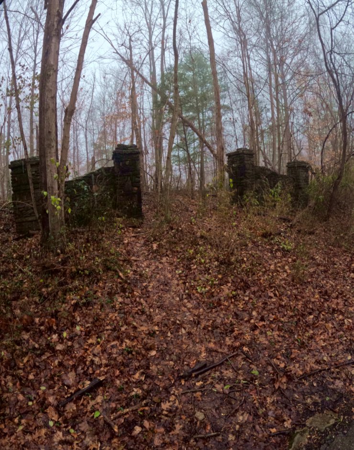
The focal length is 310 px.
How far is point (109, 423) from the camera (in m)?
3.578
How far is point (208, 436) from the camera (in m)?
3.500
